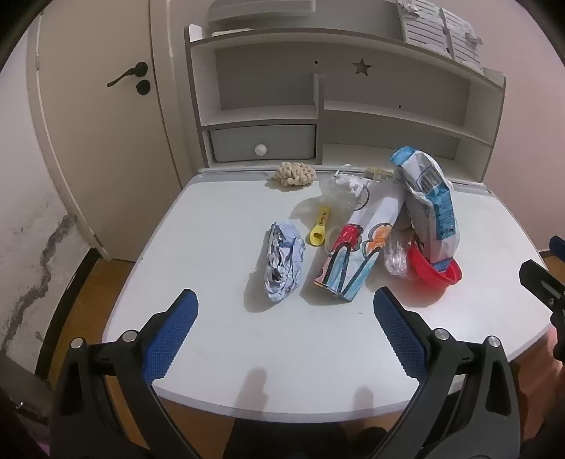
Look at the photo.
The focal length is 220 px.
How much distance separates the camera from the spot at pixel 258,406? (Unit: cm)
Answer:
14
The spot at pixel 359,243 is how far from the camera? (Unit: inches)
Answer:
8
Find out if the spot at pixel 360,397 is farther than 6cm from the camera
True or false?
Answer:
True
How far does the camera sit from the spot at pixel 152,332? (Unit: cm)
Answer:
6
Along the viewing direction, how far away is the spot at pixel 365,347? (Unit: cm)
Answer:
18
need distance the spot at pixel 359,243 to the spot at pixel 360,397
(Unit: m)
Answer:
0.15
